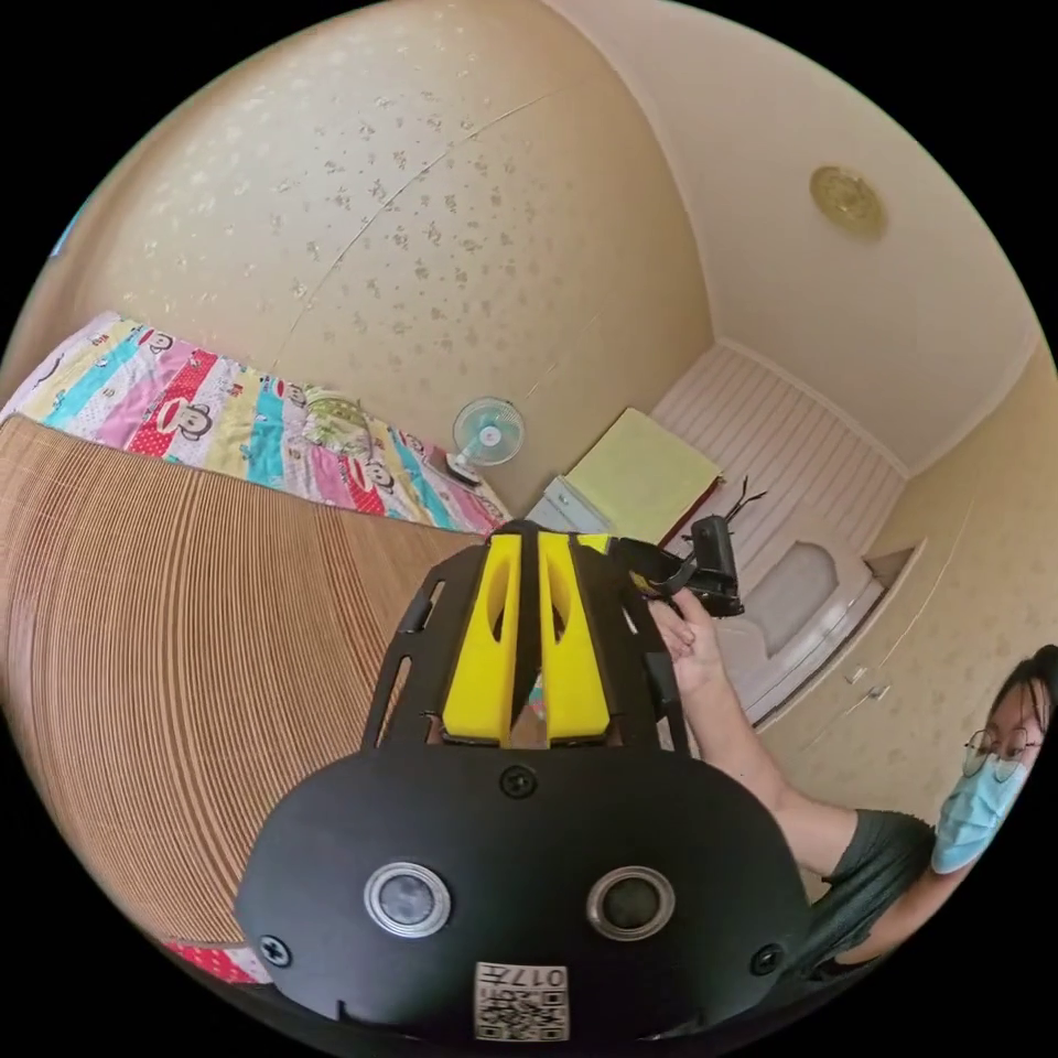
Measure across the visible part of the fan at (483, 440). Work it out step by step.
Physical span ≈ 38.2 cm
Opposite edges: (458, 415), (505, 462)
Apparent span = √((505 - 458)² + (462 - 415)²) = 66 px
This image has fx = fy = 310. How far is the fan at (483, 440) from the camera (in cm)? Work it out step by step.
Distance = focal length · physical span / apparent span = 310 · 38.2 / 66 = 179.4 cm
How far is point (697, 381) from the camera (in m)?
2.820
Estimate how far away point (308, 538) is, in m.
0.628
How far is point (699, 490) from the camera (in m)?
2.371
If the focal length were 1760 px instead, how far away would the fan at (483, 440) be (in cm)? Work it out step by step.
Distance = focal length · physical span / apparent span = 1760 · 38.2 / 66 = 1018.7 cm
